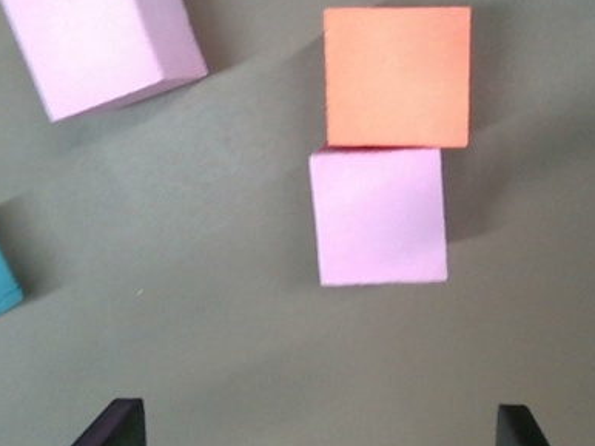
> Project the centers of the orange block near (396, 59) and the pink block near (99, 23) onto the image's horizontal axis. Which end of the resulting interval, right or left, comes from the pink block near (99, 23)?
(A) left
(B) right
A
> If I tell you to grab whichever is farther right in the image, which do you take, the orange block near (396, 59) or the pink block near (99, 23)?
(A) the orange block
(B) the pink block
A
